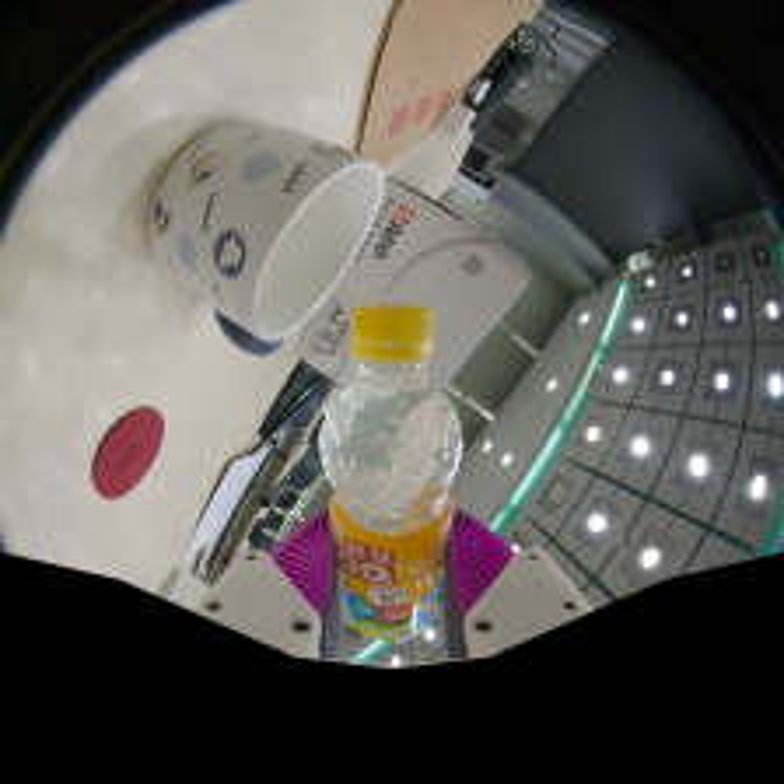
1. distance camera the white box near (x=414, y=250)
0.358 m.
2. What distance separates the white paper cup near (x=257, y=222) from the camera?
Its depth is about 0.077 m.
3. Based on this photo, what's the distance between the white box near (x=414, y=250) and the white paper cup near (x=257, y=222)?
They're about 0.316 m apart.
